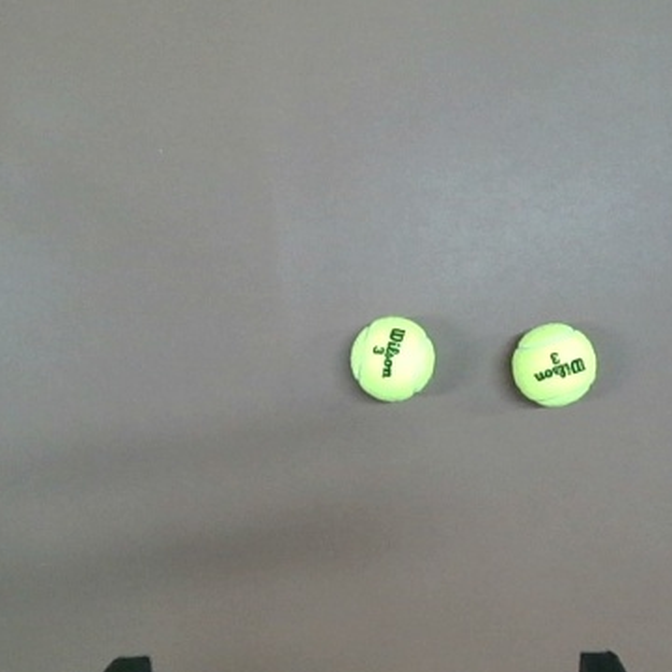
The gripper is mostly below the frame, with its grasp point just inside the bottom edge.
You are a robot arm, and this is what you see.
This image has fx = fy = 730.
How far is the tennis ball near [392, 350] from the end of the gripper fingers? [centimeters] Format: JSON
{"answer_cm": 41.6}
